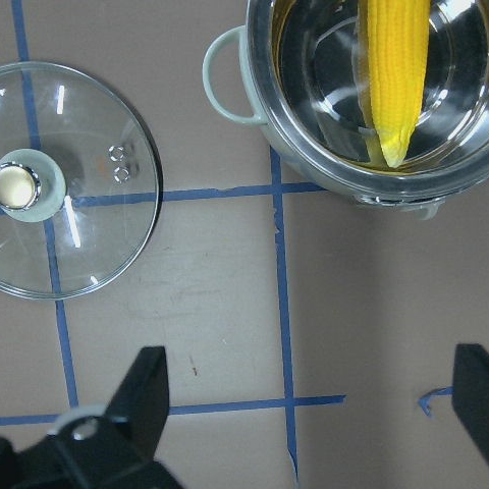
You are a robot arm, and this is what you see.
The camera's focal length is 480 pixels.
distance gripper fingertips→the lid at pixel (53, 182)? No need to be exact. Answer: 0.38 m
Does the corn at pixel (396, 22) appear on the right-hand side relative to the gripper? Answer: Yes
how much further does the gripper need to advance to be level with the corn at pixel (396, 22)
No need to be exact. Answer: 0.26 m
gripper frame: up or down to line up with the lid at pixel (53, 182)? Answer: Up
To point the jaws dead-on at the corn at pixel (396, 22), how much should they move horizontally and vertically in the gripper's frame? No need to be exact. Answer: Right: 0.08 m, up: 0.16 m
